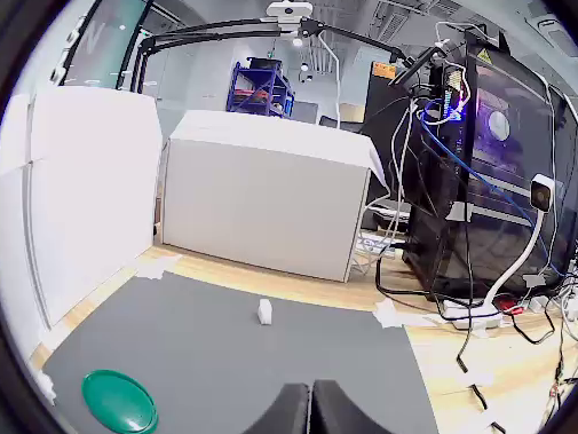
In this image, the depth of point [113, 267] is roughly 41cm.
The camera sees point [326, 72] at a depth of 470cm.
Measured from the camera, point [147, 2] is 212cm away.
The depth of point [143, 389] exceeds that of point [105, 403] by 4cm.
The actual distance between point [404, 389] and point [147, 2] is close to 355cm.
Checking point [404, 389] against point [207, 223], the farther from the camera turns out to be point [207, 223].
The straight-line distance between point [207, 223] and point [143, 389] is 37cm.
